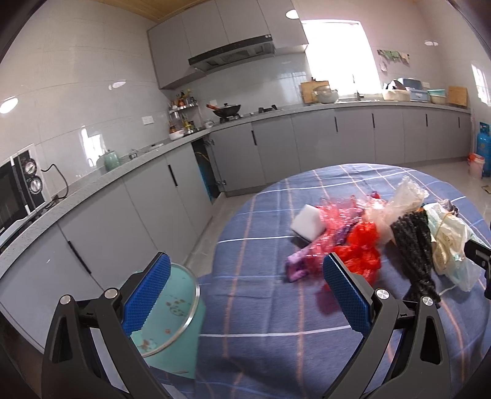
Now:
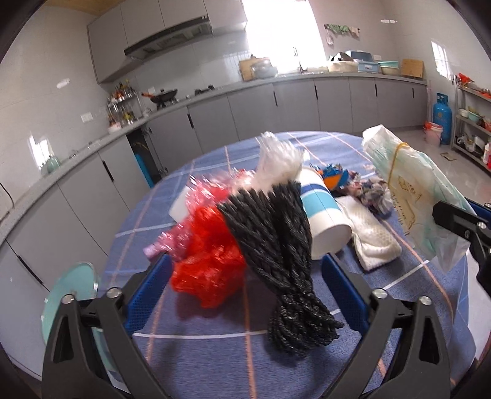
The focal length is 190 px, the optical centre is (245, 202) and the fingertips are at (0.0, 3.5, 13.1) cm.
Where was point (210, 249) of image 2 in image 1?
[360, 256]
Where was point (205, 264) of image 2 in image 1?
[358, 267]
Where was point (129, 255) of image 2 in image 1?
[247, 261]
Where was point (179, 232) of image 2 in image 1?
[325, 242]
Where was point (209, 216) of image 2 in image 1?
[367, 229]
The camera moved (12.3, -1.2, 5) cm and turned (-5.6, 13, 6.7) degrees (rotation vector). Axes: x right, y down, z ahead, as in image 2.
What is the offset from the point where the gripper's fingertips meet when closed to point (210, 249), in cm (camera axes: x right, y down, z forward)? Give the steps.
In image 1: (360, 256)
Lens distortion: too large to triangulate
Depth by eye: about 15.8 cm
Right of the camera: about -3.1 cm
Down from the camera: about 4.1 cm
From the fingertips = (right, down, depth) - fingertips = (-3.1, 4.1, 15.8) - (0.0, 3.5, 13.1) = (-3.1, 0.6, 2.7) cm
If I closed now, would that point be between the fingertips? no
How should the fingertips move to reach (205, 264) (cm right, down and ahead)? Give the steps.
In image 1: (358, 267)
Lens distortion: too large to triangulate
Depth by eye: about 14.8 cm
Right of the camera: about -3.3 cm
Down from the camera: about 5.1 cm
From the fingertips = (right, down, depth) - fingertips = (-3.3, 5.1, 14.8) - (0.0, 3.5, 13.1) = (-3.3, 1.6, 1.7) cm
If I closed now, would that point be between the fingertips? no
